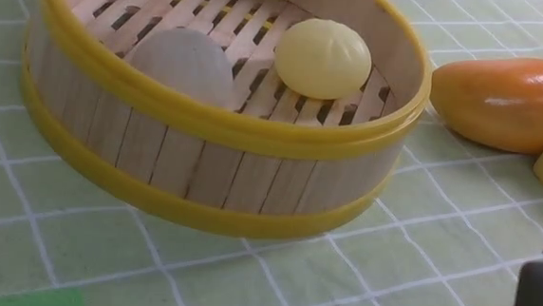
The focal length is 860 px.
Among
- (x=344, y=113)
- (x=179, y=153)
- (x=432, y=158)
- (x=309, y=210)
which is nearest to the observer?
(x=179, y=153)

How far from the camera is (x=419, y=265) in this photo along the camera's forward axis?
437 millimetres

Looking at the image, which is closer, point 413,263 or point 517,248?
point 413,263

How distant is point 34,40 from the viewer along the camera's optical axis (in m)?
0.42

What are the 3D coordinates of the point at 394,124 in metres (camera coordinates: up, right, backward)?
(0.014, 0.060, -0.416)

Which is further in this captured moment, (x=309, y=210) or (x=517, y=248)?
(x=517, y=248)

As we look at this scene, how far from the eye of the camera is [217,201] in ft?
1.29

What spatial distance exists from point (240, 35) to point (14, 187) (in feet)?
0.58

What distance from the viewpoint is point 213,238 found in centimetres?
40.2

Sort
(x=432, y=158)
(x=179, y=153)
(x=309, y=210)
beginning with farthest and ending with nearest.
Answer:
(x=432, y=158) > (x=309, y=210) > (x=179, y=153)

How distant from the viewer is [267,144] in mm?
376

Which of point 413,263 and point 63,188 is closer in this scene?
point 63,188

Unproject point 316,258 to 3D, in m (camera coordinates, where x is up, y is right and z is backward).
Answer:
(-0.051, 0.022, -0.415)

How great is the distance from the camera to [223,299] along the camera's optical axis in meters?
0.37

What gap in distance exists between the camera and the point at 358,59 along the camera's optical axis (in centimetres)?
46.6

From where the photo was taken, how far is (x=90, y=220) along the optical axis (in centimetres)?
38.3

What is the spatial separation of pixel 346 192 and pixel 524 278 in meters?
0.31

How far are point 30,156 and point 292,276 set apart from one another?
135mm

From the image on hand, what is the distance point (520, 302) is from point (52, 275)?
0.27 meters

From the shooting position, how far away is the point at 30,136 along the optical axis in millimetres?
414

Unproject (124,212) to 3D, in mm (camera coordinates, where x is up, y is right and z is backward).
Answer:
(-27, -68, -395)

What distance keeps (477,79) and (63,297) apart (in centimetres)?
31.5
